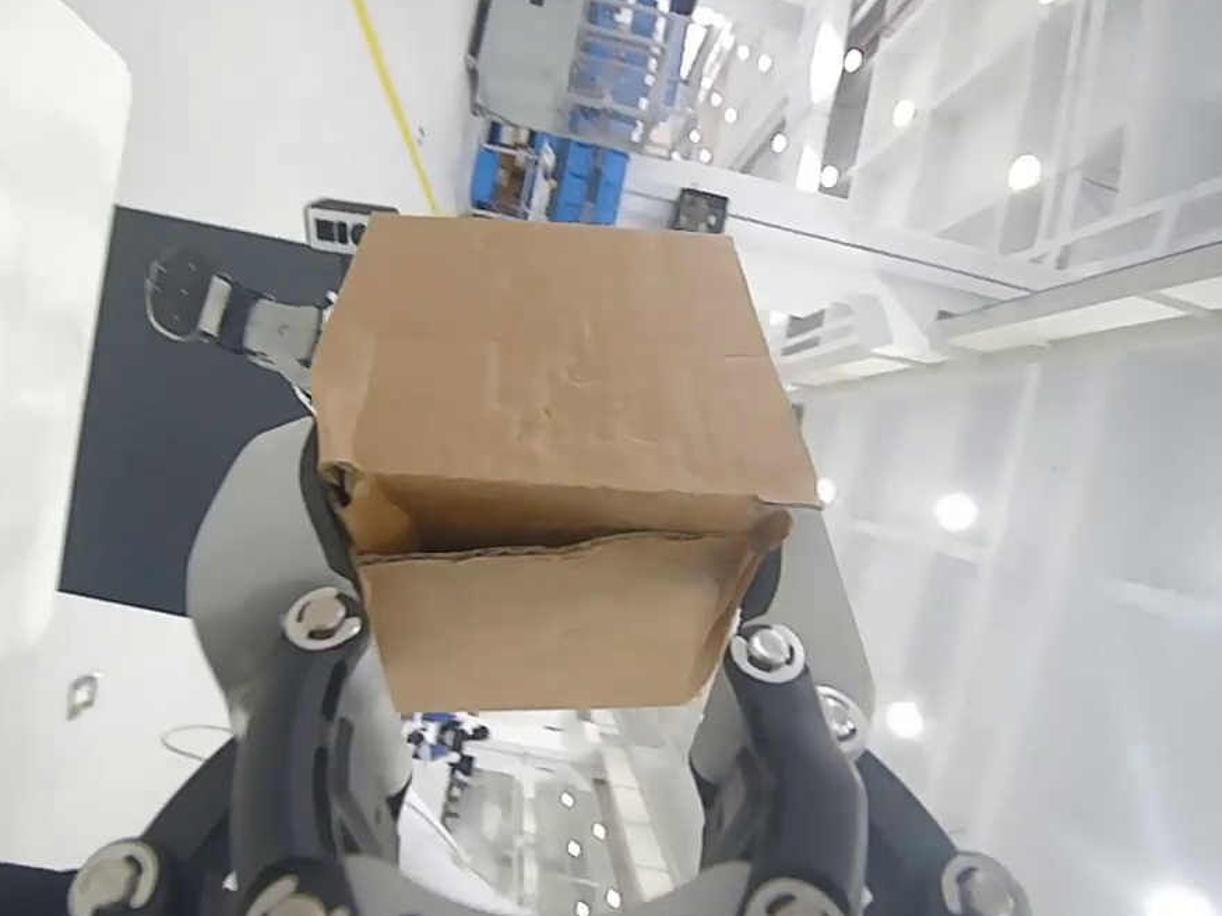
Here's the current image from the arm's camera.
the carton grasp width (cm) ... 7.3
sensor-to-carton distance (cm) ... 10.5
